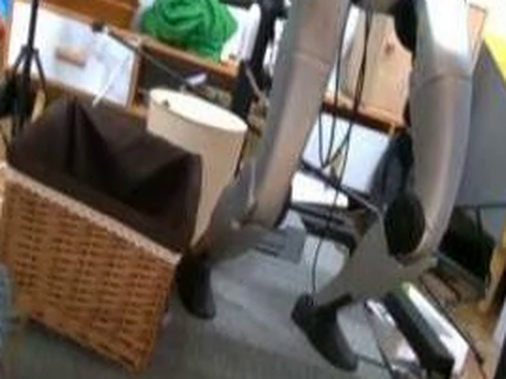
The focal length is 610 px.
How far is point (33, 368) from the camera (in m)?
1.018
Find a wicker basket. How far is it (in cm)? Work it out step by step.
Pixel: (93, 280)
Endpoints: (0, 233), (162, 314)
Size in pixels = √((162 − 0)² + (314 − 233)²) = 181 px
Physical size ≈ 28.9 cm
Depth = focal length × physical size / size in pixels = 610 × 28.9 / 181 = 97.4 cm
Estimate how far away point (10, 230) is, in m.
1.016
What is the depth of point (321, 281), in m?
1.683
